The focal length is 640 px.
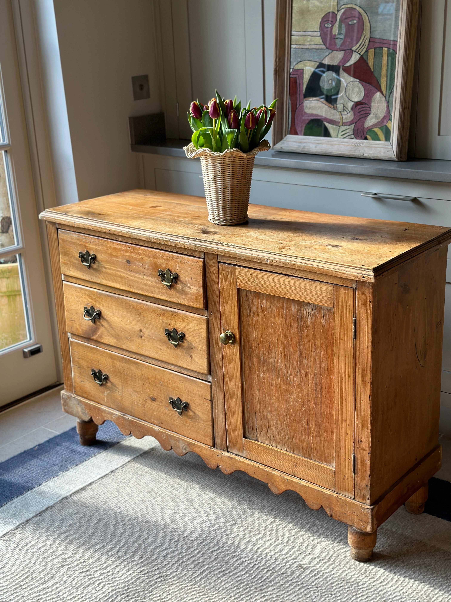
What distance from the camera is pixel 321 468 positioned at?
169 cm

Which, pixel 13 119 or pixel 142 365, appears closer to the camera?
pixel 142 365

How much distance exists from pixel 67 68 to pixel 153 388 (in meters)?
1.27

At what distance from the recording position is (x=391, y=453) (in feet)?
5.49

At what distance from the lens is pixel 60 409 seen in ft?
8.66

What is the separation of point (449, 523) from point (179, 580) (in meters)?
0.80

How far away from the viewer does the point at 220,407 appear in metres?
1.86

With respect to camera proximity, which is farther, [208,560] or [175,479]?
[175,479]

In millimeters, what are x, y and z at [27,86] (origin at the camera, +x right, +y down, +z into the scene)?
(-758, -821, 2439)

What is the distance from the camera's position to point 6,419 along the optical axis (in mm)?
2572

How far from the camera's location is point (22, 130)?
249 cm

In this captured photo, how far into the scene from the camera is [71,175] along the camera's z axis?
253 centimetres

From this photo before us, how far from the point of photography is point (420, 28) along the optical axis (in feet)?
6.63

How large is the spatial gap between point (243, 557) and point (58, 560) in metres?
0.52

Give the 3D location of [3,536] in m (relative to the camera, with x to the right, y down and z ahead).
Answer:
(-0.66, 0.70, 1.90)

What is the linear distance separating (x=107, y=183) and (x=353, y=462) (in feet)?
5.23

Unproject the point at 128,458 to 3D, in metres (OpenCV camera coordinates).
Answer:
(-0.34, 0.56, 2.27)

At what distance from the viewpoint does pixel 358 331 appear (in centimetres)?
151

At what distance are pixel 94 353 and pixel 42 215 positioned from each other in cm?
49

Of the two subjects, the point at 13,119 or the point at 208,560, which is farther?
the point at 13,119

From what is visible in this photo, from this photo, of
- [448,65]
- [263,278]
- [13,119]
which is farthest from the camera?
[13,119]

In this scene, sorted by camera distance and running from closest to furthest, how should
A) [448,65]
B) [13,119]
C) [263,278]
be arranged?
[263,278]
[448,65]
[13,119]

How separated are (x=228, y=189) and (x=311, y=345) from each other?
1.68 ft
